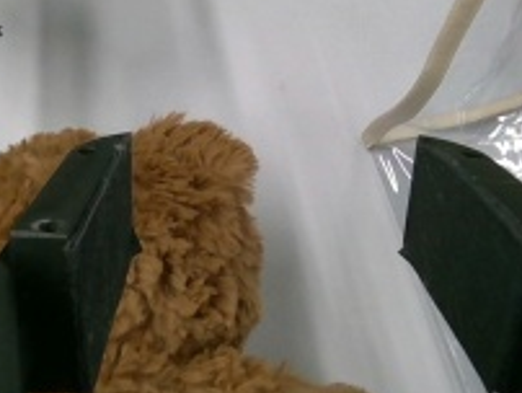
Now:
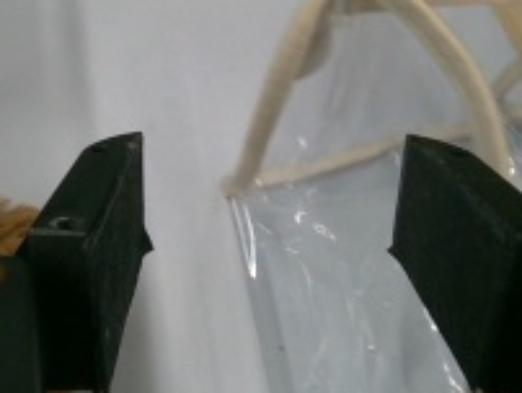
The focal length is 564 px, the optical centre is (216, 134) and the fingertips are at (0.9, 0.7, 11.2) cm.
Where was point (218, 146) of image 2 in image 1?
[353, 104]
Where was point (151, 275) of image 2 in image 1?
[297, 225]
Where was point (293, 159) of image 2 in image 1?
[452, 106]
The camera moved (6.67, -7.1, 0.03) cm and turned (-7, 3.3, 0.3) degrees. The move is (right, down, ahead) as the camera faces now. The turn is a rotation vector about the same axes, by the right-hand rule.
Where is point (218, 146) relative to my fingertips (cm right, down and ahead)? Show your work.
Match in image 1: (353, 104)
Lens distortion: small
Without the rotation = (353, 104) rotated by (7, -3.3, -0.3) degrees = (320, 34)
Parallax in y = 34 - 146 = -112 px
Pixels from centre = 34 - 134 = -100 px
Depth = (focal length * move down - pixels from centre * move ahead) / parallax = (564 * (-7.1) - (-100) * 0.03) / (-112) = (-4004.4 - (-3)) / (-112) = -4001.4 / (-112) = 35.7 cm
Right of the camera = (x - centre x) * depth / focal length = (218 - 216) * 35.7 / 564 = 0.1 cm
Down from the camera = (y - centre y) * depth / focal length = (146 - 134) * 35.7 / 564 = 0.8 cm
From the fingertips = (right, down, depth) - fingertips = (0.1, 0.8, 35.7) - (0.9, 0.7, 11.2) = (-0.8, 0.1, 24.5) cm
Between the fingers? no
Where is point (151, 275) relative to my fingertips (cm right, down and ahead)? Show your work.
Match in image 1: (297, 225)
Lens distortion: small
Without the rotation = (297, 225) rotated by (7, -3.3, -0.3) degrees = (264, 155)
Parallax in y = 155 - 275 = -120 px
Pixels from centre = 155 - 134 = 21 px
Depth = (focal length * move down - pixels from centre * move ahead) / parallax = (564 * (-7.1) - 21 * 0.03) / (-120) = (-4004.4 - 0.63) / (-120) = -4005.03 / (-120) = 33.4 cm
Right of the camera = (x - centre x) * depth / focal length = (151 - 216) * 33.4 / 564 = -3.8 cm
Down from the camera = (y - centre y) * depth / focal length = (275 - 134) * 33.4 / 564 = 8.3 cm
From the fingertips = (right, down, depth) - fingertips = (-3.8, 8.3, 33.4) - (0.9, 0.7, 11.2) = (-4.7, 7.6, 22.2) cm
Between the fingers? no
